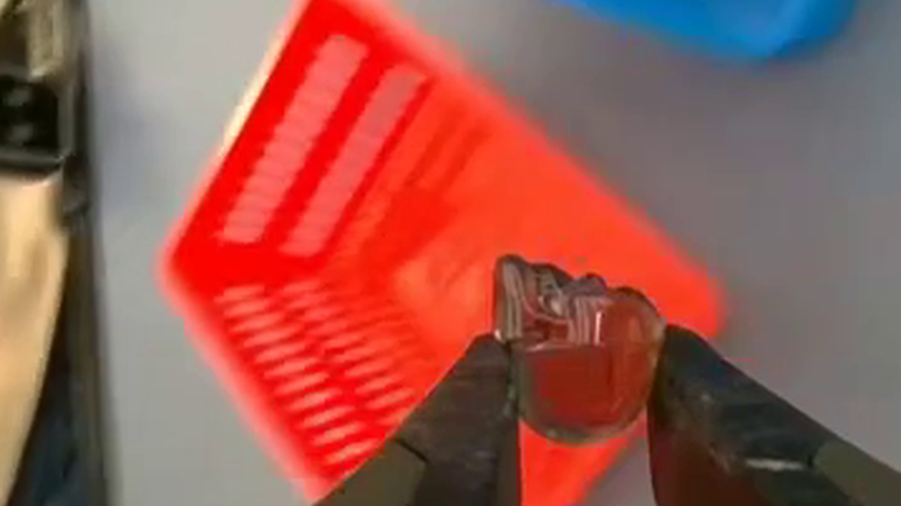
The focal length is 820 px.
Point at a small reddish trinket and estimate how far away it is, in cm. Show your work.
Pixel: (577, 348)
Endpoints: (546, 440), (585, 275)
Size in the image = sqrt((585 - 546)**2 + (440 - 275)**2) = 170 px
True size ~ 2.0 cm
Distance = focal length * true size / size in the image = 820 * 2.0 / 170 = 9.6 cm
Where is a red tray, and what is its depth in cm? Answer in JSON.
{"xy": [361, 225], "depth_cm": 28.8}
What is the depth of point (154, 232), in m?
0.37
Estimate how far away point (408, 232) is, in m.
0.28
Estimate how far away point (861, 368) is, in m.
0.20
